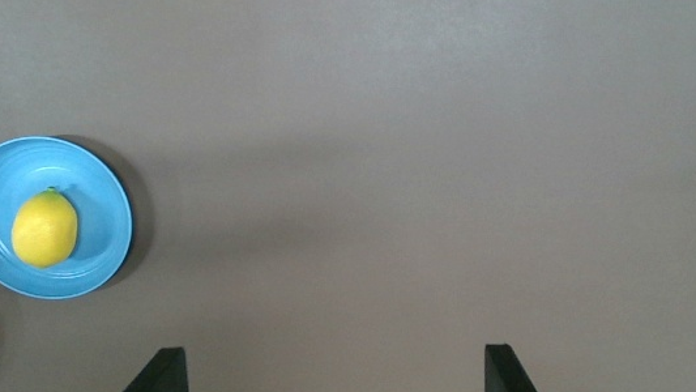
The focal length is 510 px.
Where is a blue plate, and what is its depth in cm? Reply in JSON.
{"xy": [18, 169], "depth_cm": 58.9}
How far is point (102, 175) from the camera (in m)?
0.591
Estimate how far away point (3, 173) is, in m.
0.586
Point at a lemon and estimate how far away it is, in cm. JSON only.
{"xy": [45, 231], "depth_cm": 55.2}
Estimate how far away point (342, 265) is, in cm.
63.5
